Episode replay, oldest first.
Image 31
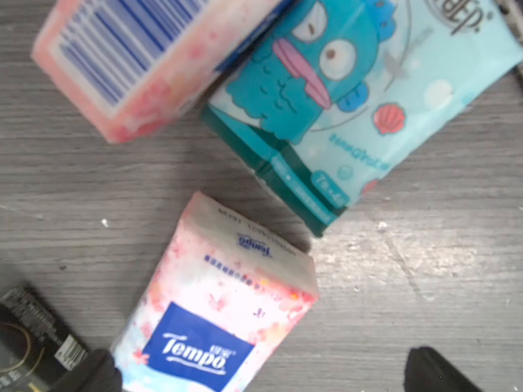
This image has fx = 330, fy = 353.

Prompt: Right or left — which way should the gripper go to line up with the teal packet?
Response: Right

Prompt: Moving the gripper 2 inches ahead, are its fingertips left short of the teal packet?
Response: No

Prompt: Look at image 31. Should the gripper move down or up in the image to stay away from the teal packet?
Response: Down

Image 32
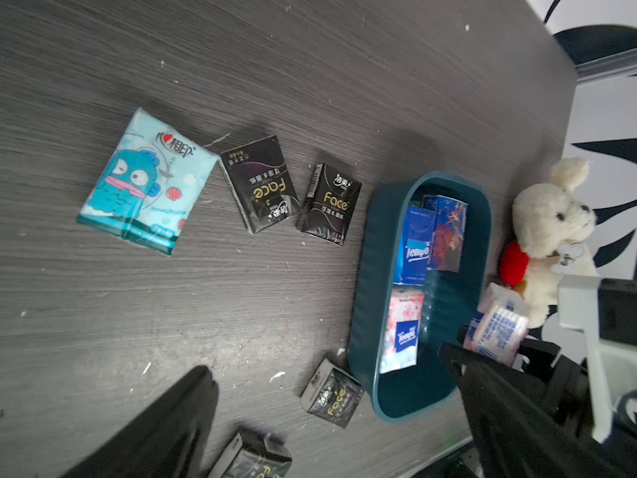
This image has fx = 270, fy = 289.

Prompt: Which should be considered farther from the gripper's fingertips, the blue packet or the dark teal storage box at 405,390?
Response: The dark teal storage box

